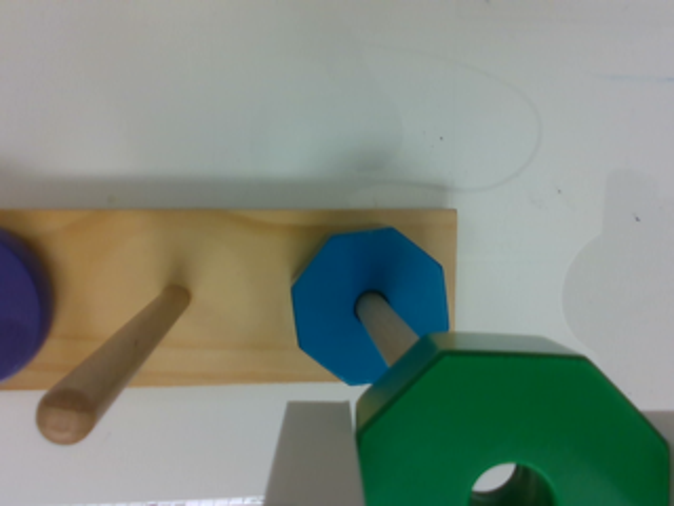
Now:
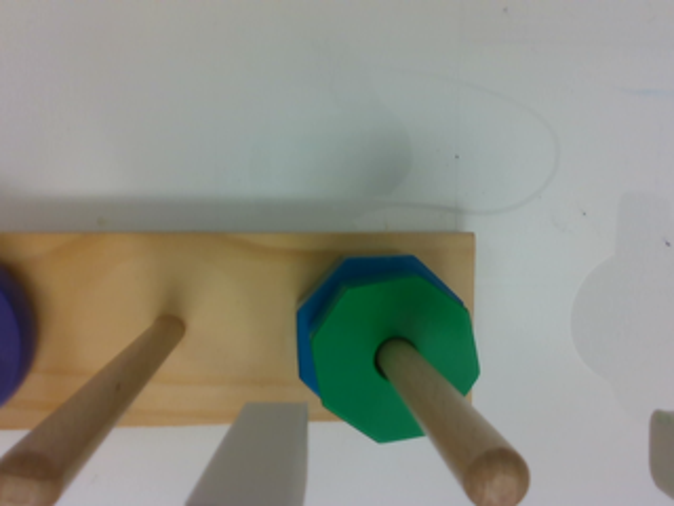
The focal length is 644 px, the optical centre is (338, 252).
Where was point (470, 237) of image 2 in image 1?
[453, 213]
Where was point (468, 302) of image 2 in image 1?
[450, 273]
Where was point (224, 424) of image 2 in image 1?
[227, 385]
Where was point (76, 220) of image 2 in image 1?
[88, 198]
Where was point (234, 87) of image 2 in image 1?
[234, 73]
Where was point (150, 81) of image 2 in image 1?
[155, 68]
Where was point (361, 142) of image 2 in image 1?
[352, 125]
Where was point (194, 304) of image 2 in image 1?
[198, 275]
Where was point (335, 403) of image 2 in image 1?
[328, 362]
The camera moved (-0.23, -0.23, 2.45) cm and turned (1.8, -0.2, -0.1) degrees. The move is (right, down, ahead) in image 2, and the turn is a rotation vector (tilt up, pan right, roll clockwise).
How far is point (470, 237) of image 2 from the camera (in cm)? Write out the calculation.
Match in image 1: (453, 213)
Lens distortion: small
With the camera's turn undone = (453, 213) rotated by (-1.8, 0.2, 0.1) degrees = (455, 233)
Shift in x = 455 - 470 = -15 px
Pixels from centre = 455 - 338 = 117 px
Depth = (focal length · move right - pixels from centre · move ahead) / shift = (644 · (-0.23) - 117 · 2.45) / (-15) = (-148.12 - 286.65) / (-15) = -434.77 / (-15) = 29.0 cm
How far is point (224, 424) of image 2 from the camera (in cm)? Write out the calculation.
Match in image 1: (227, 385)
Lens distortion: small
With the camera's turn undone = (227, 385) rotated by (-1.8, 0.2, 0.1) degrees = (228, 406)
Shift in y = 406 - 424 = -18 px
Pixels from centre = 406 - 252 = 154 px
Depth = (focal length · move down - pixels from centre · move ahead) / shift = (644 · (-0.23) - 154 · 2.45) / (-18) = (-148.12 - 377.3) / (-18) = -525.42 / (-18) = 29.2 cm
